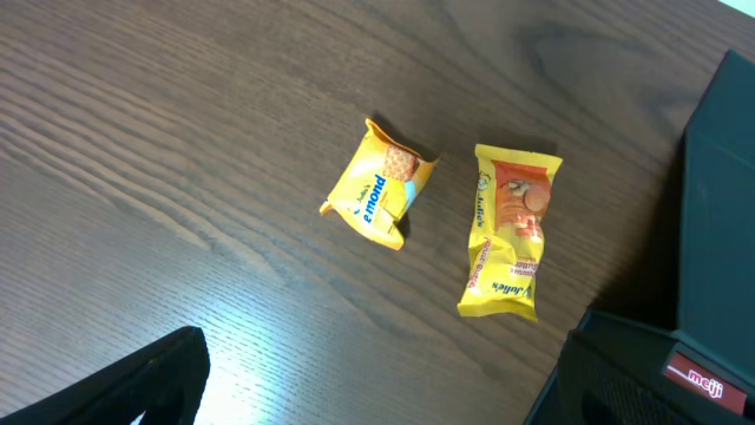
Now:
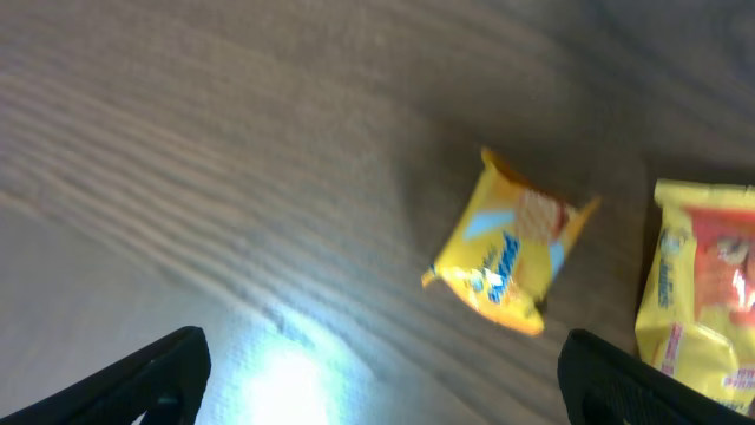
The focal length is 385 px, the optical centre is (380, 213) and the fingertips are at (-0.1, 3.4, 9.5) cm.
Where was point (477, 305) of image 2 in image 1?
[356, 226]
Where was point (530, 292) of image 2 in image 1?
[391, 214]
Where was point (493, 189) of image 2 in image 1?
[370, 144]
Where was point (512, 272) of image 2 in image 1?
[379, 200]
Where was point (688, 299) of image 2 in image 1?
[491, 219]
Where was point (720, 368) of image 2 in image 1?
[507, 263]
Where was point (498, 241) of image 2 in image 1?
[371, 179]
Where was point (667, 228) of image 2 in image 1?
[480, 173]
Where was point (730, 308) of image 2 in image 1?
[516, 226]
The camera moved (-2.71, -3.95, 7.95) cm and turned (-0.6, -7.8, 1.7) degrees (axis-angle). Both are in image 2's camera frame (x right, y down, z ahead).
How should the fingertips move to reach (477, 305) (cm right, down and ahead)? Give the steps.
Match in image 1: (356, 226)
Lens distortion: small
With the camera's turn undone = (356, 226) rotated by (0.6, 7.8, -1.7) degrees = (409, 222)
Parallax in y = 222 − 305 = -83 px
Pixels from centre = 222 − 213 = 9 px
Depth = (focal length × move down − pixels from centre × move ahead) ÷ parallax = (385 × (-3.95) − 9 × 7.95) ÷ (-83) = (-1520.75 − 71.55) ÷ (-83) = -1592.3 ÷ (-83) = 19.2 cm
Right of the camera = (x − centre x) × depth ÷ focal length = (477 − 380) × 19.2 ÷ 385 = 4.8 cm
Down from the camera = (y − centre y) × depth ÷ focal length = (305 − 213) × 19.2 ÷ 385 = 4.6 cm
From the fingertips = (right, down, depth) − fingertips = (4.8, 4.6, 19.2) − (-0.1, 3.4, 9.5) = (4.9, 1.2, 9.7) cm
Would closing now pinch that exact spot? no
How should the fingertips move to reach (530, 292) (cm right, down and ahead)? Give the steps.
Match in image 1: (391, 214)
Lens distortion: small
With the camera's turn undone = (391, 214) rotated by (0.6, 7.8, -1.7) degrees = (444, 209)
Parallax in x = 444 − 530 = -86 px
Pixels from centre = 444 − 380 = 64 px
Depth = (focal length × move right − pixels from centre × move ahead) ÷ parallax = (385 × (-2.71) − 64 × 7.95) ÷ (-86) = (-1043.35 − 508.8) ÷ (-86) = -1552.15 ÷ (-86) = 18.0 cm
Right of the camera = (x − centre x) × depth ÷ focal length = (530 − 380) × 18.0 ÷ 385 = 7.0 cm
Down from the camera = (y − centre y) × depth ÷ focal length = (292 − 213) × 18.0 ÷ 385 = 3.7 cm
From the fingertips = (right, down, depth) − fingertips = (7.0, 3.7, 18.0) − (-0.1, 3.4, 9.5) = (7.1, 0.3, 8.5) cm
Would closing now pinch that exact spot? no
